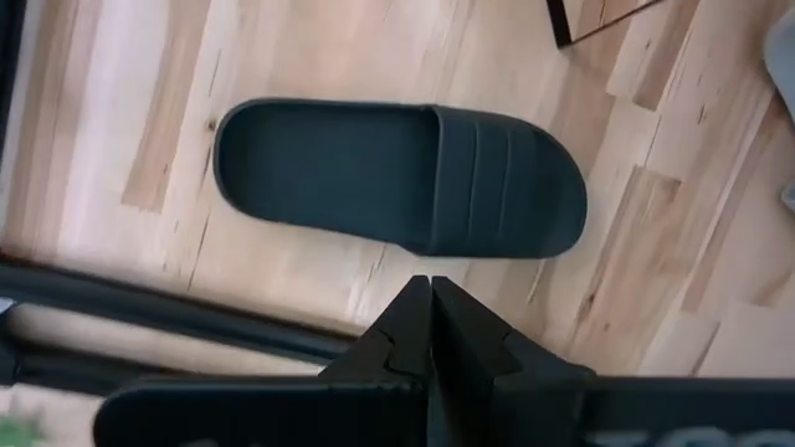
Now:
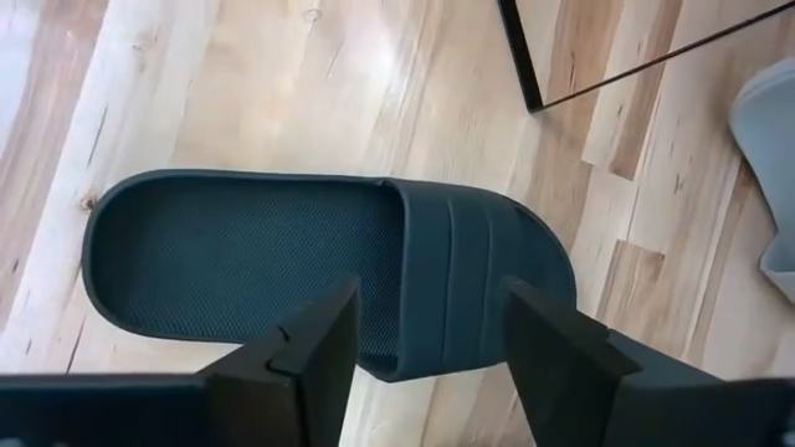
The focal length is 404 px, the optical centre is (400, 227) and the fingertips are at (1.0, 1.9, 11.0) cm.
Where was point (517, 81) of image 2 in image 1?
[548, 18]
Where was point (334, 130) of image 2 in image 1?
[389, 65]
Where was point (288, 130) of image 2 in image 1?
[353, 66]
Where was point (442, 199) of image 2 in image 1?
[472, 120]
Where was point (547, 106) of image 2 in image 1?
[575, 41]
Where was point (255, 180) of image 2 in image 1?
[330, 106]
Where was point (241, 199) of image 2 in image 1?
[320, 121]
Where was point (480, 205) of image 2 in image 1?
[502, 126]
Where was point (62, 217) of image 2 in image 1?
[194, 134]
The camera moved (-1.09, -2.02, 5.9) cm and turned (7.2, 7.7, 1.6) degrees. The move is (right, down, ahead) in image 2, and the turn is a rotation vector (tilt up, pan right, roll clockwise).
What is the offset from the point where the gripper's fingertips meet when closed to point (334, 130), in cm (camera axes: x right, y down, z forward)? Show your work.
Same point in image 1: (389, 65)
Lens distortion: small
Corrected for the turn = (389, 65) rotated by (-7.2, -7.7, -1.6) degrees = (332, 121)
Parallax in y = 121 − 130 = -9 px, too small to triangulate
Depth by eye ≈ 22.0 cm
Right of the camera = (x − centre x) × depth ÷ focal length = (334 − 400) × 22.0 ÷ 404 = -3.6 cm
Down from the camera = (y − centre y) × depth ÷ focal length = (130 − 227) × 22.0 ÷ 404 = -5.3 cm
Offset = (right, down, depth) − fingertips = (-3.6, -5.3, 22.0) − (1.0, 1.9, 11.0) = (-4.6, -7.2, 11.0) cm
Between the fingers? no
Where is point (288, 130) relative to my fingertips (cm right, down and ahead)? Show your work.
Same point in image 1: (353, 66)
Lens distortion: small
Corrected for the turn = (353, 66) rotated by (-7.2, -7.7, -1.6) degrees = (296, 121)
Parallax in y = 121 − 130 = -9 px, too small to triangulate
Depth by eye ≈ 21.4 cm
Right of the camera = (x − centre x) × depth ÷ focal length = (288 − 400) × 21.4 ÷ 404 = -5.9 cm
Down from the camera = (y − centre y) × depth ÷ focal length = (130 − 227) × 21.4 ÷ 404 = -5.1 cm
Offset = (right, down, depth) − fingertips = (-5.9, -5.1, 21.4) − (1.0, 1.9, 11.0) = (-6.9, -7.0, 10.4) cm
Between the fingers? no
